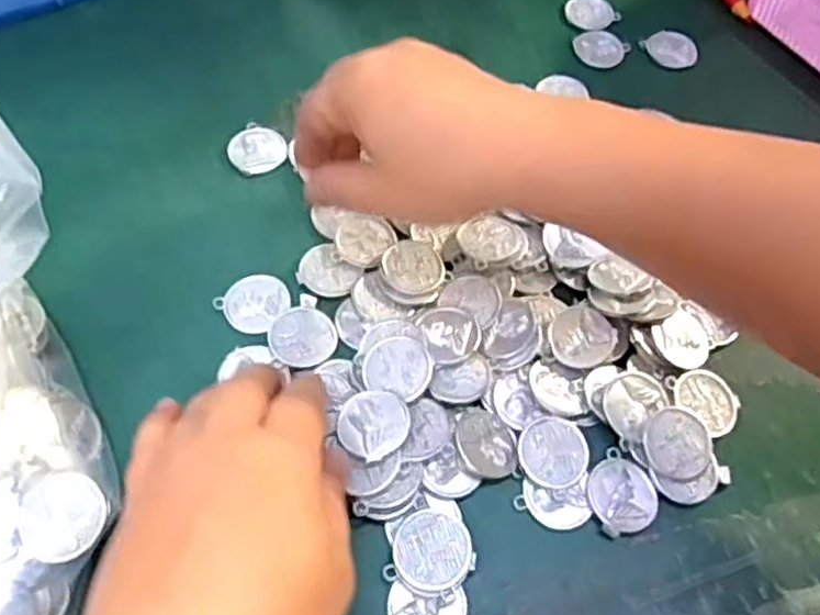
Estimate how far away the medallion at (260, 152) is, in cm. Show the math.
Opposite edges: (226, 150), (288, 150)
Actual span ≈ 3.2 cm
Span in the image = 288 - 226 = 62 px
Focal length ≈ 770 px
Depth = focal length · actual span / span in the image = 770 · 3.2 / 62 = 39.7 cm
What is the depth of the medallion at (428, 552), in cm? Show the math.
Opposite edges: (428, 508), (428, 596)
Actual span ≈ 3.4 cm
Span in the image = 596 - 508 = 88 px
Depth = focal length · actual span / span in the image = 770 · 3.4 / 88 = 29.8 cm
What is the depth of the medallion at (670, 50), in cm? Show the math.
Opposite edges: (643, 48), (697, 48)
Actual span ≈ 3.3 cm
Span in the image = 697 - 643 = 54 px
Depth = focal length · actual span / span in the image = 770 · 3.3 / 54 = 47.1 cm
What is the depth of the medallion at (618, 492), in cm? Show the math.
Opposite edges: (592, 468), (651, 524)
Actual span ≈ 3.3 cm
Span in the image = √((651 - 592)² + (524 - 468)²) = 81 px
Depth = focal length · actual span / span in the image = 770 · 3.3 / 81 = 31.4 cm
